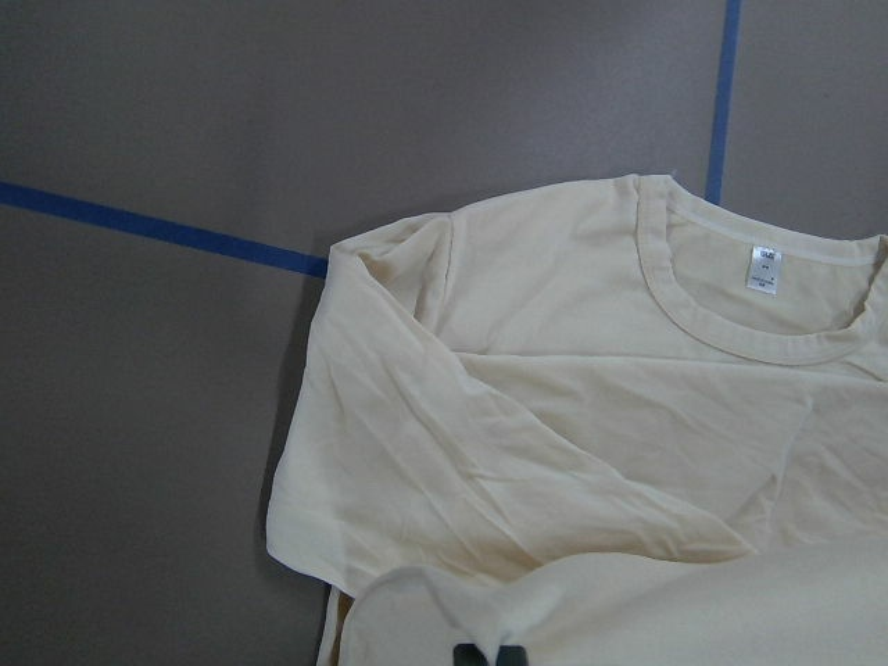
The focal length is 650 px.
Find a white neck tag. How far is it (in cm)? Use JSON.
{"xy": [766, 262], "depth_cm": 38.1}
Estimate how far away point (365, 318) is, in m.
0.30
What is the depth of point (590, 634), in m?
0.24
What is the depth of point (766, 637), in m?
0.27
